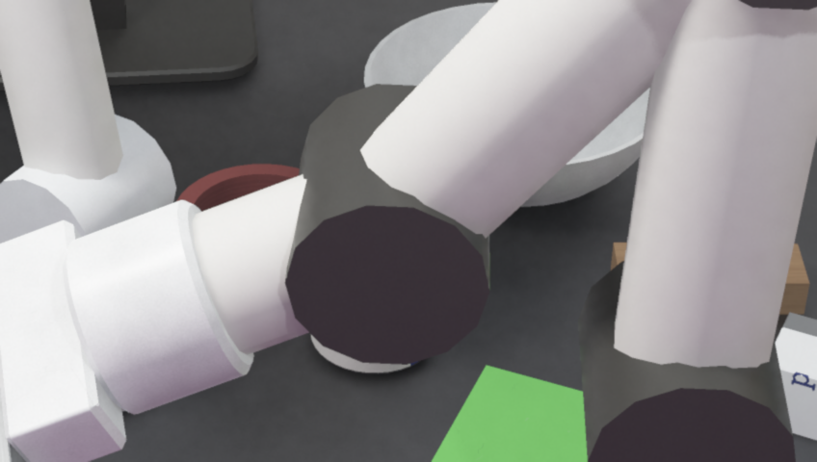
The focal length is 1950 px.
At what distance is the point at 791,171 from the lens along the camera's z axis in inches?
25.42

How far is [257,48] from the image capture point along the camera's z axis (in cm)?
124.2

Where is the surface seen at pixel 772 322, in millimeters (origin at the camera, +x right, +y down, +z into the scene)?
(129, 33, 693)

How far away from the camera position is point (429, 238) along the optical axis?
2.296 ft

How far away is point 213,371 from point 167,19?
571 millimetres

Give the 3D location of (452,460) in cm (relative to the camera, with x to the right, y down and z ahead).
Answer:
(2.1, 11.1, 94.6)

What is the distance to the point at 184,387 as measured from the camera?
0.738 m

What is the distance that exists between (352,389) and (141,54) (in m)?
0.336

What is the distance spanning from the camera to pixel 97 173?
2.981ft

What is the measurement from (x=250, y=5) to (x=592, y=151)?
0.266m

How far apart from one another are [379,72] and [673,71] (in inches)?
20.70

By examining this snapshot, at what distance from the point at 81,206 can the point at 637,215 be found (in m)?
0.320

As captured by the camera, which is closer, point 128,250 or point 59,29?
point 128,250

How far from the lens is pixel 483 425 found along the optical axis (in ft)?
3.172

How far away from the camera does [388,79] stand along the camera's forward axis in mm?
1155

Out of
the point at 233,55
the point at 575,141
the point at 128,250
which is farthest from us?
the point at 233,55

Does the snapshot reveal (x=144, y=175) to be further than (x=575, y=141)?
Yes

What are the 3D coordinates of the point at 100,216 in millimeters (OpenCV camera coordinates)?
(-143, -7, 905)

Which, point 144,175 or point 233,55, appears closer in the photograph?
point 144,175

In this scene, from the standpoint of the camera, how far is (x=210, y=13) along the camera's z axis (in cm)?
127.3

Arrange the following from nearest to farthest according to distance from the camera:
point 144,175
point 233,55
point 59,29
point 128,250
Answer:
1. point 128,250
2. point 59,29
3. point 144,175
4. point 233,55

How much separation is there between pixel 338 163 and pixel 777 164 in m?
0.169

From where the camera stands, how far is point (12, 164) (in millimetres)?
1147
